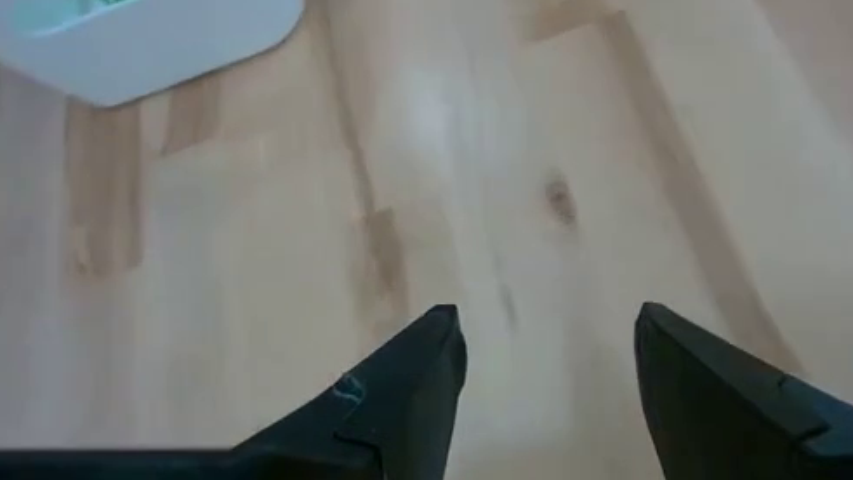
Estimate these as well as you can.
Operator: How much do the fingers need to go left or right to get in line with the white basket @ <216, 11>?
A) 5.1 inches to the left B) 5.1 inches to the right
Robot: A)
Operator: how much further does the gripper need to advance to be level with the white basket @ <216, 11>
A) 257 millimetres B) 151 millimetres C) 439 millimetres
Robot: B)
